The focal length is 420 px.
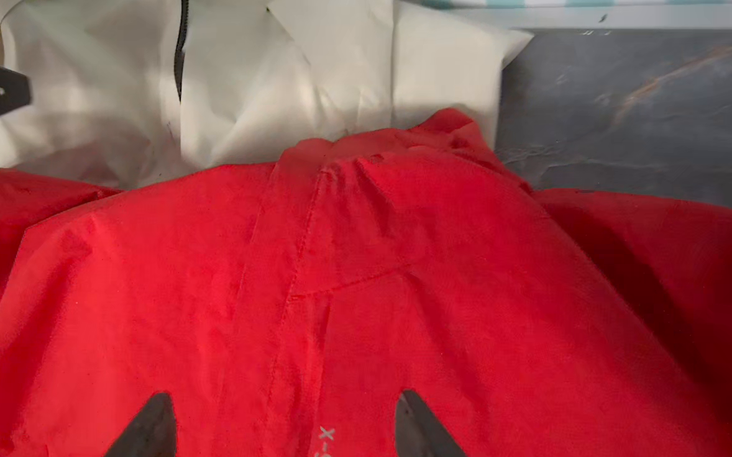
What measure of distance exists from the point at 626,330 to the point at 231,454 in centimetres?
18.2

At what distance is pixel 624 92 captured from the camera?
29.8 centimetres

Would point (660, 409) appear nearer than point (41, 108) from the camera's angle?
Yes

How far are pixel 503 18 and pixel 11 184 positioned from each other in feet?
1.322

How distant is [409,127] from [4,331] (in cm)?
30.9

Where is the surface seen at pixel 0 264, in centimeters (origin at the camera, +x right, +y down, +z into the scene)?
(-24.1, 2.4, 23.8)

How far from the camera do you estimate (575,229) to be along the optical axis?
21.4 cm

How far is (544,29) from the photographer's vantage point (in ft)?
1.141

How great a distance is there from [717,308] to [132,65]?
0.445 m

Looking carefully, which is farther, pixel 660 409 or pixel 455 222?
pixel 455 222

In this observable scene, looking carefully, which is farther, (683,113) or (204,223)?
(683,113)

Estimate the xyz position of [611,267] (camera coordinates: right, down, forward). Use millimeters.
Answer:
(102, 14, 206)

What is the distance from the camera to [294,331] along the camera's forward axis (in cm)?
21.1

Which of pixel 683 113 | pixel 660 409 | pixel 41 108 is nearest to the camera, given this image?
pixel 660 409

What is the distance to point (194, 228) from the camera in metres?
0.222

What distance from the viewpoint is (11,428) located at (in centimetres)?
27.4

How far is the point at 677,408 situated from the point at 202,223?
212 mm

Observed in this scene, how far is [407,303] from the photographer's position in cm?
20.8

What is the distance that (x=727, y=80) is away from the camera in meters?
0.281

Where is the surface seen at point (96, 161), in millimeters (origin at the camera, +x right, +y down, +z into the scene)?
(-262, -60, 360)

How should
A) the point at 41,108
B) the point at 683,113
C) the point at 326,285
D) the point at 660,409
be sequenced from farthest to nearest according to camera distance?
the point at 41,108 > the point at 683,113 > the point at 326,285 > the point at 660,409

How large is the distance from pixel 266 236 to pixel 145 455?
14.8cm

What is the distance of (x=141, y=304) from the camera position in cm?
22.6
